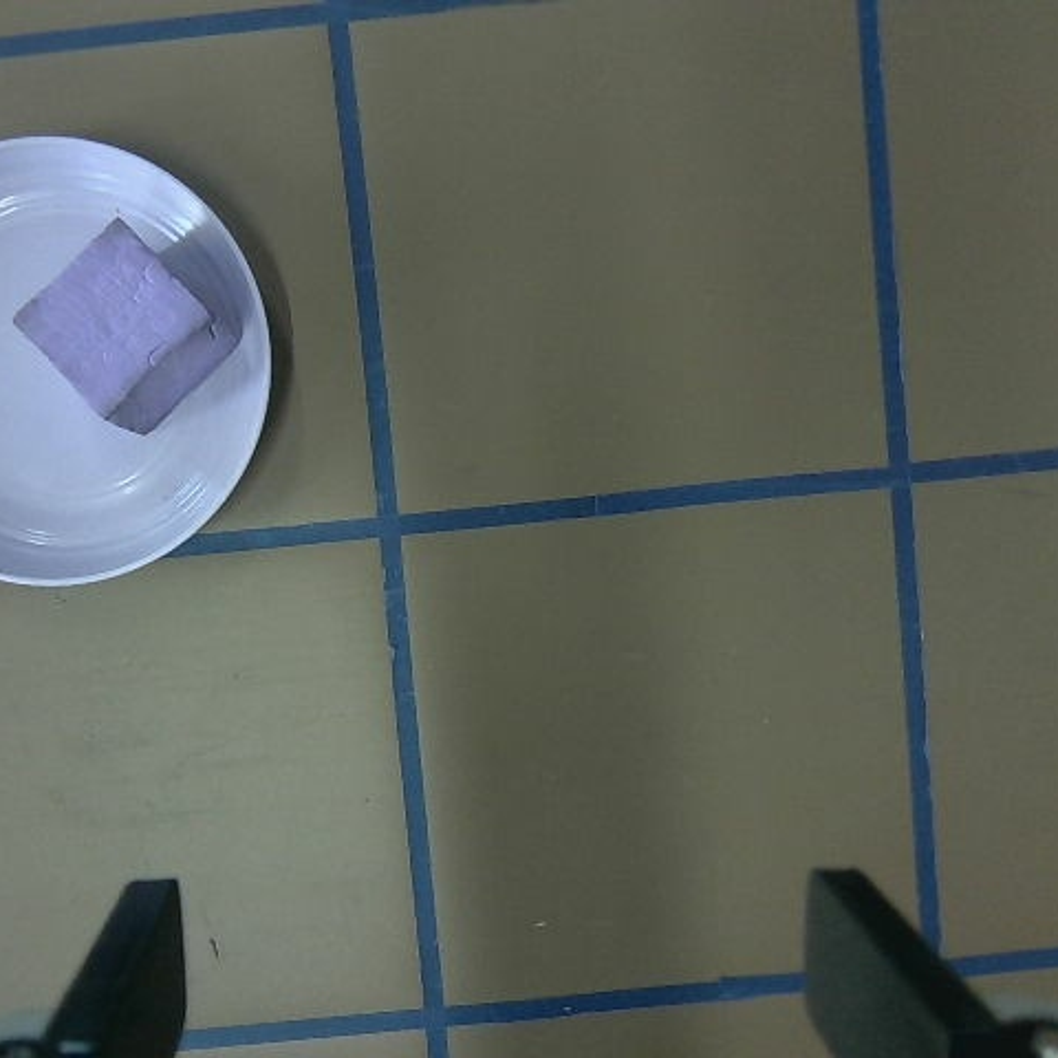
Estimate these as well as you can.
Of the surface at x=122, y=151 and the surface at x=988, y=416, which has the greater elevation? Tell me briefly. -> It's the surface at x=122, y=151.
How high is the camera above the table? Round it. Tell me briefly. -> It's 48 centimetres up.
